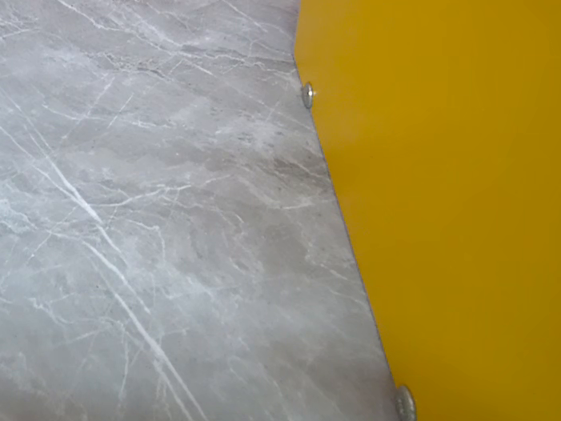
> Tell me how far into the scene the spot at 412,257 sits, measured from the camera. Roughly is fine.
Approximately 17 cm.
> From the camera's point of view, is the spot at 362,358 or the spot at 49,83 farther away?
The spot at 49,83 lies farther out.
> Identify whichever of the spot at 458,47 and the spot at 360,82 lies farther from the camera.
The more distant is the spot at 360,82.
